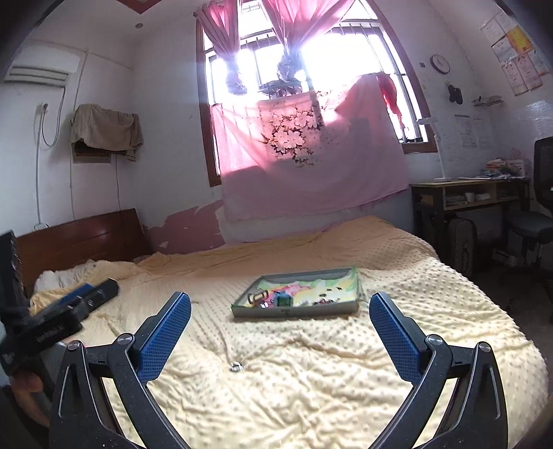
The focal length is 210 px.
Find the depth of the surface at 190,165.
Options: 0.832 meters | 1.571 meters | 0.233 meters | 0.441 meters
1.571 meters
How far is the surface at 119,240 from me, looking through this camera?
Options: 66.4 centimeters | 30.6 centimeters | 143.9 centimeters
143.9 centimeters
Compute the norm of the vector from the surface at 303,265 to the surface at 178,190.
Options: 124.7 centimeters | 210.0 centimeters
124.7 centimeters
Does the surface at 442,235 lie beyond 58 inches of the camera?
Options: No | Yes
No
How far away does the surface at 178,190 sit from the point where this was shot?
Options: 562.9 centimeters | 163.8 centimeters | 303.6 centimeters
163.8 centimeters
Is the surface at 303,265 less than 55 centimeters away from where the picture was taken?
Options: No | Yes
No
